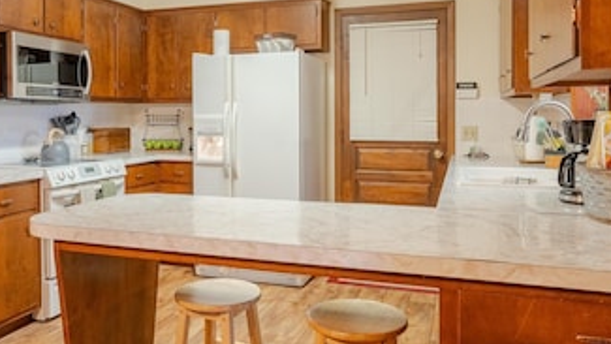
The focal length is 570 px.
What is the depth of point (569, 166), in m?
2.143
